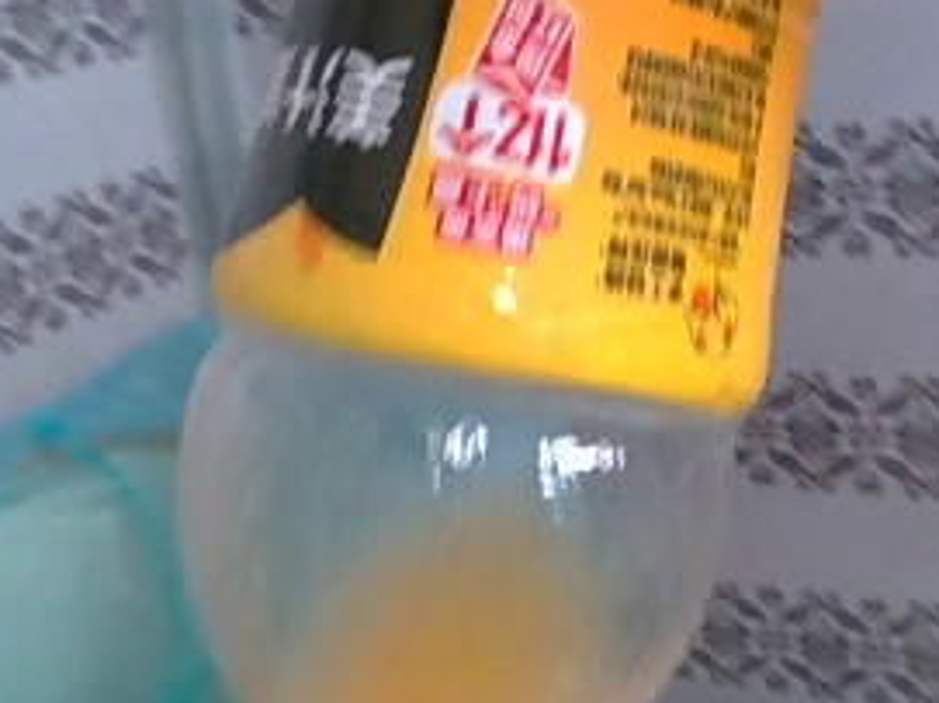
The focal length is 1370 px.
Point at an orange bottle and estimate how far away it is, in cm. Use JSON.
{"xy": [483, 372], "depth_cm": 13.0}
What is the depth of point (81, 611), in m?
0.545
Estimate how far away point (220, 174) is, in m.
0.826
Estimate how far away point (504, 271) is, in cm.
13.0
